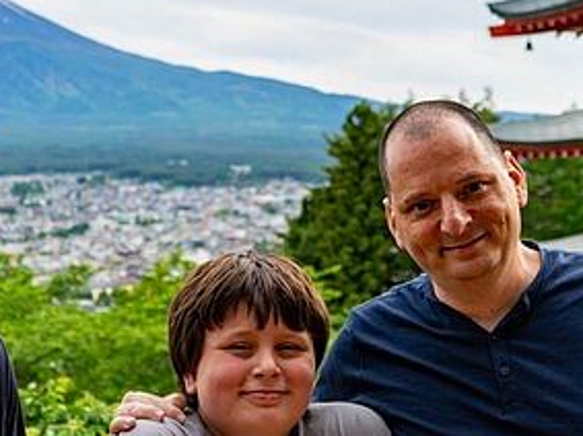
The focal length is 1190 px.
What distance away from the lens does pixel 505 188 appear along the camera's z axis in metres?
1.79

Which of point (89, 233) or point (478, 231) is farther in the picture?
point (89, 233)

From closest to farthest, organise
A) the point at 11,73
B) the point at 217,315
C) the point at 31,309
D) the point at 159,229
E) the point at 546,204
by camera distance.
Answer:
the point at 217,315
the point at 31,309
the point at 546,204
the point at 159,229
the point at 11,73

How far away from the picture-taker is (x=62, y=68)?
62.9 metres

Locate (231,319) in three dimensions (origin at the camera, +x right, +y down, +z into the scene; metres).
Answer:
(-0.08, 0.14, 1.66)

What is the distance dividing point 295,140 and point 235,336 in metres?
58.6

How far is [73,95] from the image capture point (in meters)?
59.5

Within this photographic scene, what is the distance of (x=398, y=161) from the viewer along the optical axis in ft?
5.93

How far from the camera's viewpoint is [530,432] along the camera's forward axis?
1733 millimetres

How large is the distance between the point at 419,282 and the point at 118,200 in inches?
1233

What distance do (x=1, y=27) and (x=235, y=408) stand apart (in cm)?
6588

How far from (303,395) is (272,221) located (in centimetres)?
3352

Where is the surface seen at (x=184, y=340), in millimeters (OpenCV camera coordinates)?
(-151, 173, 1695)

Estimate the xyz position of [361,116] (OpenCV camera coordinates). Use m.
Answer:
(1.38, -2.00, 23.32)

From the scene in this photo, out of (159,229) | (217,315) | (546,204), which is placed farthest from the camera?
(159,229)

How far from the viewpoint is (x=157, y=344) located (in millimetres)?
12150

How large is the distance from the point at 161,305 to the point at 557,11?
6.89 metres

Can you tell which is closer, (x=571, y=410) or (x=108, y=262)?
(x=571, y=410)

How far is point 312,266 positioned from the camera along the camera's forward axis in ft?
73.1

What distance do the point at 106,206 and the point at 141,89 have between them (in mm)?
31229

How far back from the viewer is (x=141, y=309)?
13.5 meters

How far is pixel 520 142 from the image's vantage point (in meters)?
16.2
